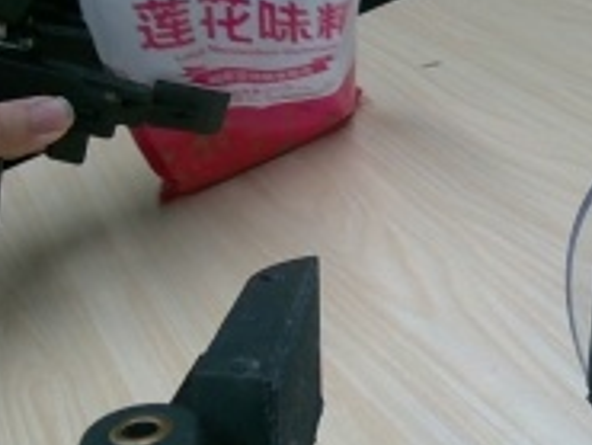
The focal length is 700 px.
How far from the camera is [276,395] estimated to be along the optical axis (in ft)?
0.233

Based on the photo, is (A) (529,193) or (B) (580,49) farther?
(B) (580,49)

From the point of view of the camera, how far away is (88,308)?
1.245 feet

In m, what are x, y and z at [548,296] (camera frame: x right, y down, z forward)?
(0.117, 0.034, 0.309)

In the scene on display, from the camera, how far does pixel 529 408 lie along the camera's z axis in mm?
268

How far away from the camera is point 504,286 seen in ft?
1.051

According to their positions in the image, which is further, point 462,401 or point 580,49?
point 580,49

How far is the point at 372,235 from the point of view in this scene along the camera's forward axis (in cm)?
37.0

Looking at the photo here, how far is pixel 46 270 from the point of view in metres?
0.413

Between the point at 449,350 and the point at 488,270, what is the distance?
0.052 metres

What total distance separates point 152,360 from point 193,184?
0.124 m

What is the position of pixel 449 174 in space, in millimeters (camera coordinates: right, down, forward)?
(89, -27, 394)

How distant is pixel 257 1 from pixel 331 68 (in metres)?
0.067

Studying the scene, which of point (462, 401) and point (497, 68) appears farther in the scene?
point (497, 68)

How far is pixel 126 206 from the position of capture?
44.3 centimetres

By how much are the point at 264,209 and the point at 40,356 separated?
139 millimetres

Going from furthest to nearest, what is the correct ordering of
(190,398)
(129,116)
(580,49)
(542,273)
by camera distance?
1. (580,49)
2. (129,116)
3. (542,273)
4. (190,398)

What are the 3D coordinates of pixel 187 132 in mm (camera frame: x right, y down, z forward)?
(-57, -48, 393)

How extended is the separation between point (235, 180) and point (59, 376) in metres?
0.153

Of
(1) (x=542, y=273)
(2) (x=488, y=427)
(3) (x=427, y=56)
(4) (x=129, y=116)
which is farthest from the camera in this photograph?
(3) (x=427, y=56)

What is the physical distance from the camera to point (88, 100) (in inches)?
13.15

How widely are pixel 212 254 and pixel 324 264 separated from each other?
0.065 metres

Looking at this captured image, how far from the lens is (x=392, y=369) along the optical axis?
300 mm
